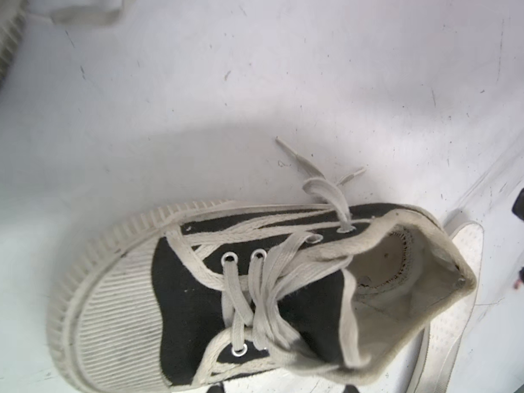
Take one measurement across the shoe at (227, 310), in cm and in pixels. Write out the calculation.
True size ≈ 19.8 cm
Endpoints: (76, 387), (426, 211)
Size in pixels = √((426 − 76)² + (387 − 211)²) = 392 px
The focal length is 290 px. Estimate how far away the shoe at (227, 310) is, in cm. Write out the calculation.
Distance = focal length × true size ÷ size in pixels = 290 × 19.8 ÷ 392 = 14.6 cm
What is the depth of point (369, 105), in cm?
22.7
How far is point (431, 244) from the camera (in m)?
0.178
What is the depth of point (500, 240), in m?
0.340
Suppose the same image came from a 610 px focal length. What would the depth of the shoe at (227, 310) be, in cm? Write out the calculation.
Distance = focal length × true size ÷ size in pixels = 610 × 19.8 ÷ 392 = 30.8 cm
